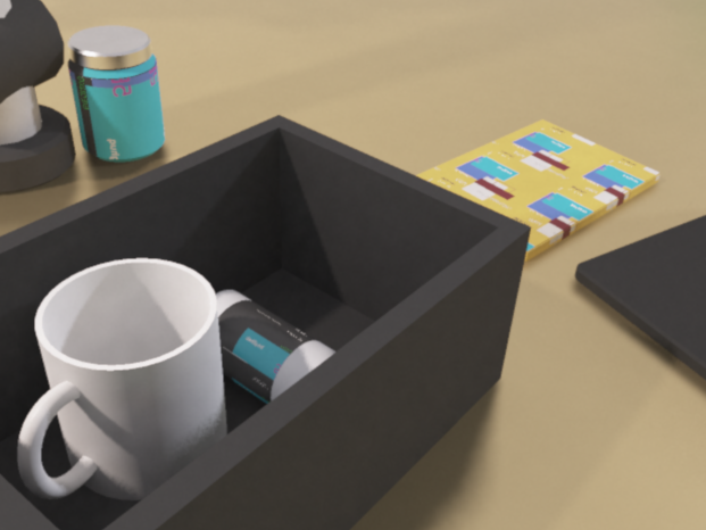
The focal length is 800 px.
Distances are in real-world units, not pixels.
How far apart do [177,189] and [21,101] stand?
25.8 cm

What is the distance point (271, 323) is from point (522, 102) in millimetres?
501

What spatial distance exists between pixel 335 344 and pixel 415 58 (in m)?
0.52

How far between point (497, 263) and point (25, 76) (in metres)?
0.43

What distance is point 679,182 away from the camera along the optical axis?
74.5 centimetres

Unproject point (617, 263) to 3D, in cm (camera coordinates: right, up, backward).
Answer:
(20.6, 0.1, -61.4)

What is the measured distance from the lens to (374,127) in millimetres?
808

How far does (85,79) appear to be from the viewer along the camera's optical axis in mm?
681

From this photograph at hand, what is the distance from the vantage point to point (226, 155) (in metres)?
0.51

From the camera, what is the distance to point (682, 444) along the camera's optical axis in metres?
0.48

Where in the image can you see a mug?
[132, 403]

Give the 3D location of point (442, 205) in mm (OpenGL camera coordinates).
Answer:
(53, 35, -472)

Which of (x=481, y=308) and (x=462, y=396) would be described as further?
(x=462, y=396)

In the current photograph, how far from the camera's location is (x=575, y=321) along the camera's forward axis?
1.885 ft

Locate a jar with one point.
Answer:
(116,92)

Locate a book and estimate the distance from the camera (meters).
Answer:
(545, 181), 0.717 meters

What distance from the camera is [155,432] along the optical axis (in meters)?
0.41

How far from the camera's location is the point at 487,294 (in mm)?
442
